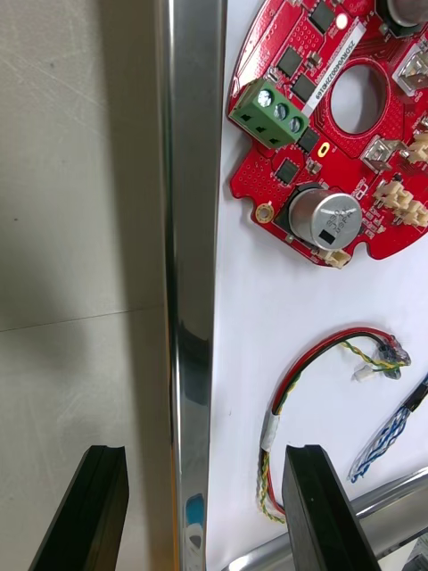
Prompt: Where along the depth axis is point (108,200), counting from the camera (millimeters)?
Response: 97 millimeters

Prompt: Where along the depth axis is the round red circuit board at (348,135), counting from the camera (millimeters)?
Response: 110 millimeters

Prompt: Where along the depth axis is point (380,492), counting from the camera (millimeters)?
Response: 258 millimeters

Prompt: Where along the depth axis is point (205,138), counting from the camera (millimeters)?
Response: 85 millimeters

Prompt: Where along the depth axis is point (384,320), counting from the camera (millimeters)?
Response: 174 millimeters

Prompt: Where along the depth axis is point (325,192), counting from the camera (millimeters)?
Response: 108 millimeters

